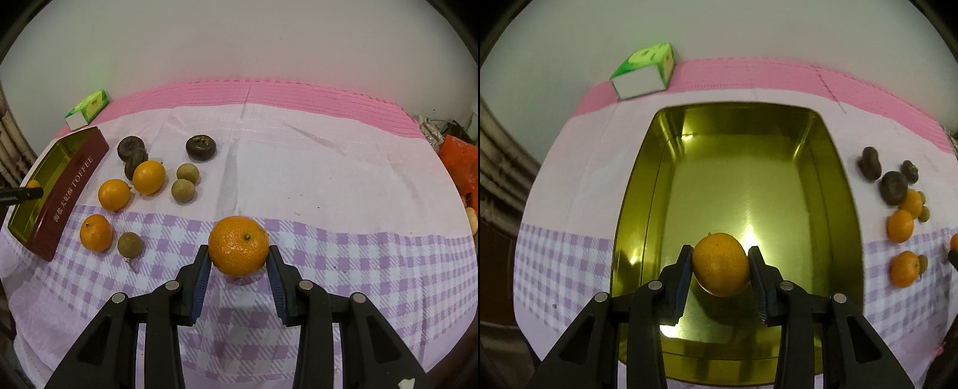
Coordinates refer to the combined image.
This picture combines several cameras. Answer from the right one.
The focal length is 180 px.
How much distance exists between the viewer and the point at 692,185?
0.598 ft

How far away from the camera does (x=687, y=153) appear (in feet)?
0.65

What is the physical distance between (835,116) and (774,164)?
6.28 inches

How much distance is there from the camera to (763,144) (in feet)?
0.66

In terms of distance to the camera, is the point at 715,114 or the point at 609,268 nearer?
the point at 609,268

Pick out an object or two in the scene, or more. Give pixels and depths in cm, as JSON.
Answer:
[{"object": "gold tin tray", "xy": [847, 215], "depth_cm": 12.0}]

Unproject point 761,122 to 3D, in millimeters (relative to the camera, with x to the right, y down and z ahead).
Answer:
(46, -89, 188)

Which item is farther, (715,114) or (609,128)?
(609,128)

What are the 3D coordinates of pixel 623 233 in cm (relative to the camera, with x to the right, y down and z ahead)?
(-7.2, 2.3, 12.2)

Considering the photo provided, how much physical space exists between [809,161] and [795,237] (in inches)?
3.57

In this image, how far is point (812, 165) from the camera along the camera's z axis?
0.607 feet

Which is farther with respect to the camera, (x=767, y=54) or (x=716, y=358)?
(x=767, y=54)

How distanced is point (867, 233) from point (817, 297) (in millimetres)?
137

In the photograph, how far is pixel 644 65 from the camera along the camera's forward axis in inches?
8.66

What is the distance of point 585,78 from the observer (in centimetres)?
30.9

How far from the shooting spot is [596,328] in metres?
0.04

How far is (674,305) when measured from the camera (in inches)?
2.69

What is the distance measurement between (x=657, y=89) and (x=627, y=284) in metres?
0.30
